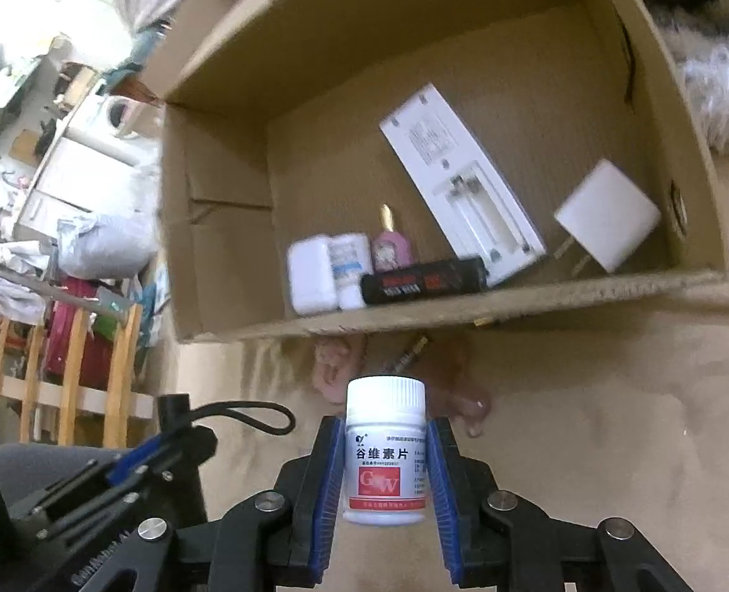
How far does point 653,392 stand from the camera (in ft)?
0.457

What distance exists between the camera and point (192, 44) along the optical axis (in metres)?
0.259

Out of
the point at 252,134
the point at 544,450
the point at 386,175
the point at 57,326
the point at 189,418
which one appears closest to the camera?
the point at 544,450

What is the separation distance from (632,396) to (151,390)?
170.9cm

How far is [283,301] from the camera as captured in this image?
31.1 cm

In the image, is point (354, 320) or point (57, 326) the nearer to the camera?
point (354, 320)

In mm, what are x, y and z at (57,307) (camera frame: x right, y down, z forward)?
(-1620, 17, 1567)

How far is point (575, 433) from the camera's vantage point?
157 millimetres

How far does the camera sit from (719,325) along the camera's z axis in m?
0.126

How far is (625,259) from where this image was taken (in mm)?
156

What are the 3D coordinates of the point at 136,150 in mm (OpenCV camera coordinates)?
(-1734, -1142, 2426)

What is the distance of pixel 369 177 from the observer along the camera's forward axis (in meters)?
0.260

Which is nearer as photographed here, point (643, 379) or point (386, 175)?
point (643, 379)

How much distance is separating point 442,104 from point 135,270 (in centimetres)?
213.0

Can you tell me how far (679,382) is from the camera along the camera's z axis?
0.435 feet

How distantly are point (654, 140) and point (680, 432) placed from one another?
134mm

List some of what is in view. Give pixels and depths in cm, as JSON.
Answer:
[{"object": "small dark stick", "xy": [408, 358], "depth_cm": 22.5}, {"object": "white charger", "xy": [607, 223], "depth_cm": 15.6}, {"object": "wooden rail", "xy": [75, 374], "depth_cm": 128.7}, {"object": "white remote", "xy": [465, 178], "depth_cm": 20.1}, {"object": "small pink bottle", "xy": [393, 251], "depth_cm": 23.7}, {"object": "white pill bottle", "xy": [386, 455], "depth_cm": 10.1}]

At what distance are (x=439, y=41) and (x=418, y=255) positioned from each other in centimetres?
15.2
